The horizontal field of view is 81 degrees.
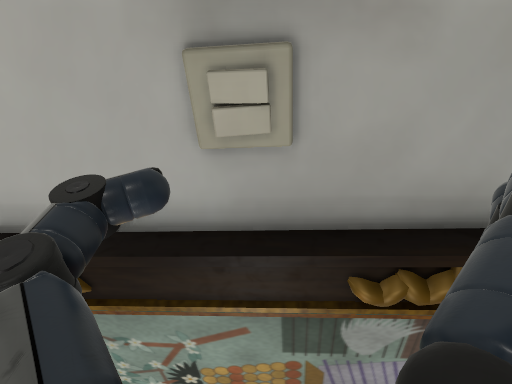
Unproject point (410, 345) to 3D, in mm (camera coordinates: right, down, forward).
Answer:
(216, 214, 417)

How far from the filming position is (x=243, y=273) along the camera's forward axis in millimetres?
337

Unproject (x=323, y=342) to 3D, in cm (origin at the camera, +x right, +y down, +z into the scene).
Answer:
(9.6, 21.5, 42.6)

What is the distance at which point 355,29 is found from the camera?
225 mm

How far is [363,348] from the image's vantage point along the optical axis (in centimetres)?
42.9

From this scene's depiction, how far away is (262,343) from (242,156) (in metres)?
0.296

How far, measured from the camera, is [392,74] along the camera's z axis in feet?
0.790

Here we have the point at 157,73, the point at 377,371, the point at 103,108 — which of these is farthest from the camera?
the point at 377,371

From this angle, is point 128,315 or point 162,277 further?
point 128,315

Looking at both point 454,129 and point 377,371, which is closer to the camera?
point 454,129

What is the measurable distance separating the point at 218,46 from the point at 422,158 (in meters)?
0.208

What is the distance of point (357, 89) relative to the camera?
24.9 centimetres

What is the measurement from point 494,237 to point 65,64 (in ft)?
1.005

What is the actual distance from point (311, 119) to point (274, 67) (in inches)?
2.28

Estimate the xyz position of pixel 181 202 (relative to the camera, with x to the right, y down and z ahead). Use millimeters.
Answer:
(-81, 11, 326)

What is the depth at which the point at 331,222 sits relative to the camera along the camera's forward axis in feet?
1.078

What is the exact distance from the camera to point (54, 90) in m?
0.265

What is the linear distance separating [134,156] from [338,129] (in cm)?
19.8

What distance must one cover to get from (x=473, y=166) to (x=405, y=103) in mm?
97

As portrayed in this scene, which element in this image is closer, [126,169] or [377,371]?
[126,169]

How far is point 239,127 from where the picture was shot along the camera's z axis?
0.835 feet

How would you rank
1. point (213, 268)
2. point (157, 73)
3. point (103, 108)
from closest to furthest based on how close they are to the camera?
point (157, 73), point (103, 108), point (213, 268)

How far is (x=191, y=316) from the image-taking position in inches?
16.17
